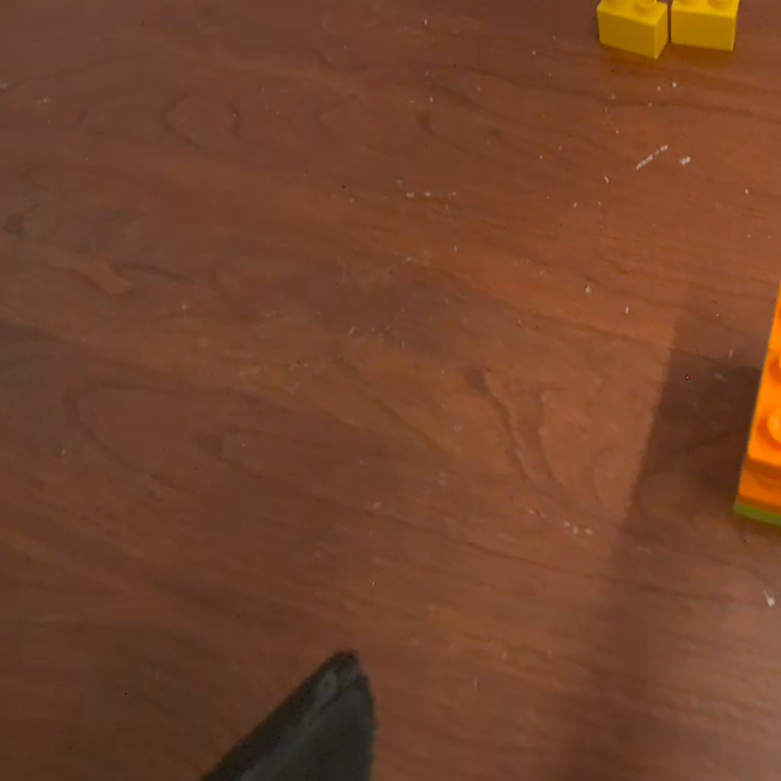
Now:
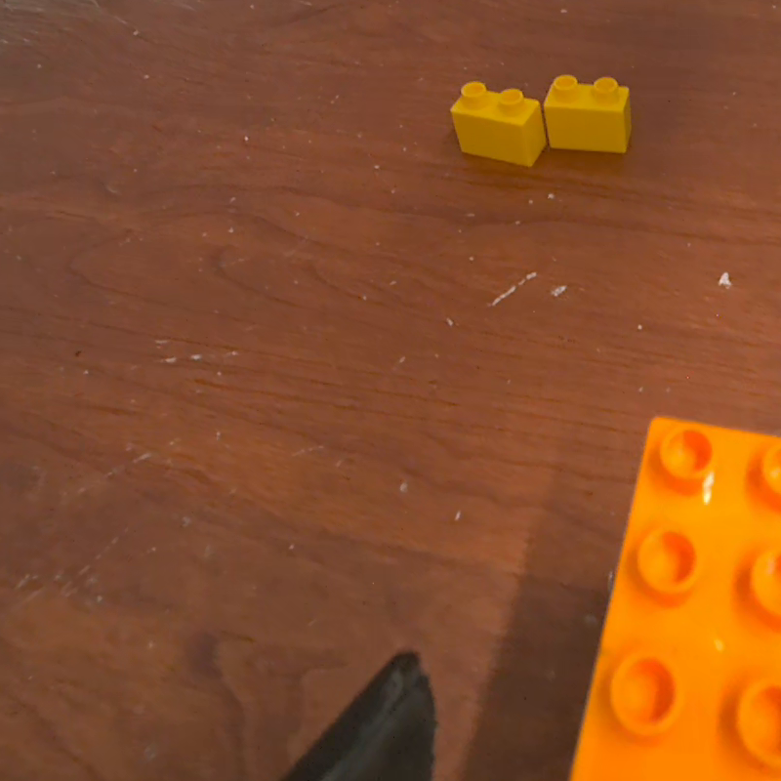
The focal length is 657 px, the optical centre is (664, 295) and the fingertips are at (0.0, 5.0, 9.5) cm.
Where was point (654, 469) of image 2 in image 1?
out of view
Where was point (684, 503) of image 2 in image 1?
out of view
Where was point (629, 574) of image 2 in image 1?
out of view
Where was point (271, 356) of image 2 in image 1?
[481, 197]
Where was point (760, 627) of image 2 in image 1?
out of view
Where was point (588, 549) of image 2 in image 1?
[716, 335]
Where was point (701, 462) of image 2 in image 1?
out of view
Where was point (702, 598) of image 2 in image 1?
out of view
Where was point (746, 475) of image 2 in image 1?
out of view
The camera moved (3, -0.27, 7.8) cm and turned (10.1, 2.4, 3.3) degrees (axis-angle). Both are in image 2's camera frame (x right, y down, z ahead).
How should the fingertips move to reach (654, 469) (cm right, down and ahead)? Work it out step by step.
In image 1: out of view, so can't triangulate
Depth: about 11.0 cm
Right of the camera: about -0.2 cm
Down from the camera: about 2.7 cm
From the fingertips = (right, down, depth) - fingertips = (-0.2, 2.7, 11.0) - (0.0, 5.0, 9.5) = (-0.2, -2.3, 1.5) cm
Between the fingers? no
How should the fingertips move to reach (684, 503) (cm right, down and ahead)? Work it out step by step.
In image 1: out of view, so can't triangulate
Depth: about 10.7 cm
Right of the camera: about 0.3 cm
Down from the camera: about 3.2 cm
From the fingertips = (right, down, depth) - fingertips = (0.3, 3.2, 10.7) - (0.0, 5.0, 9.5) = (0.3, -1.8, 1.2) cm
Between the fingers? no
